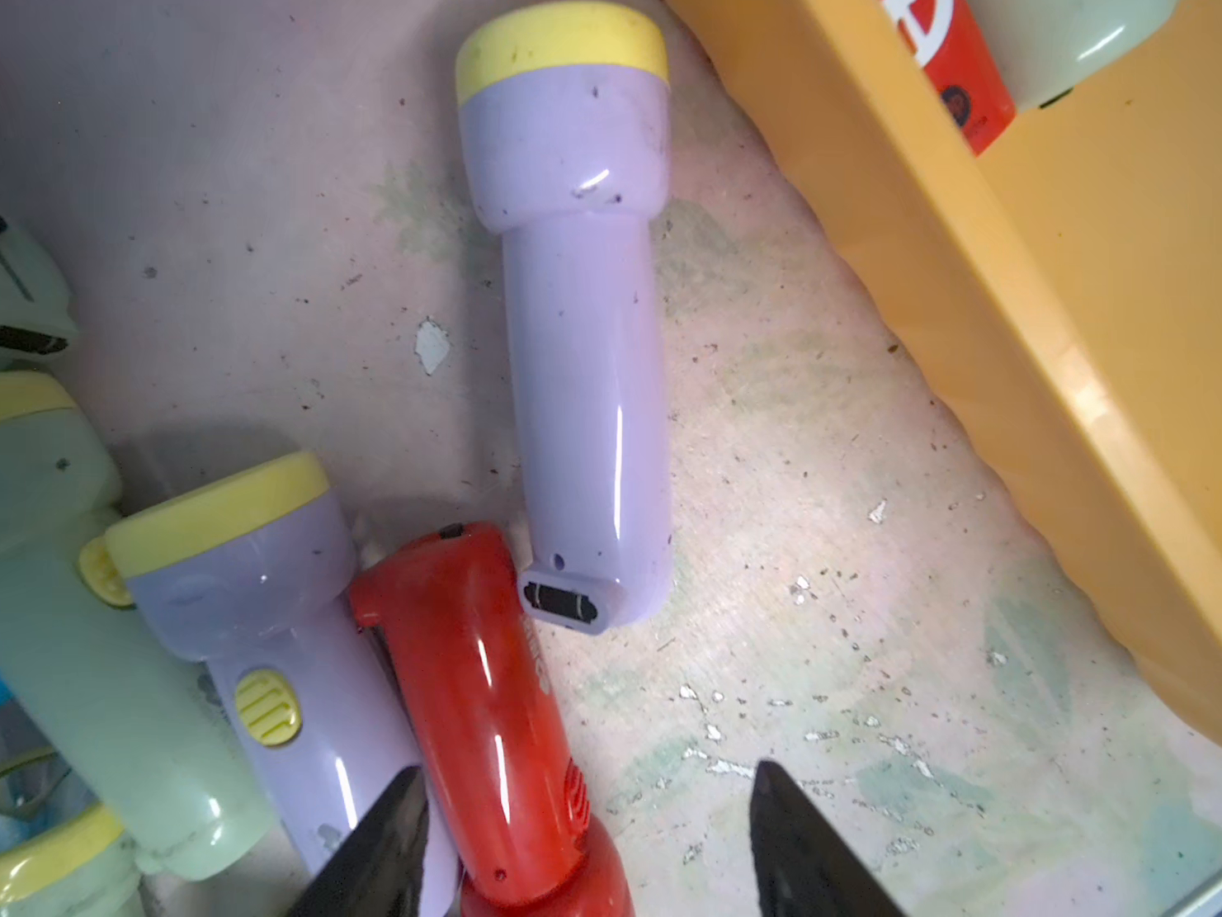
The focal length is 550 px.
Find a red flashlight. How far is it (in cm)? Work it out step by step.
Location: (491, 697)
Edges: (421, 746), (549, 690)
Apparent span = √((549 − 421)² + (746 − 690)²) = 140 px
Real span ≈ 3.4 cm
Depth = focal length × real span / apparent span = 550 × 3.4 / 140 = 13.4 cm
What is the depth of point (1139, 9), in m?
0.108
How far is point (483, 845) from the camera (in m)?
0.137
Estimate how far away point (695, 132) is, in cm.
14.4
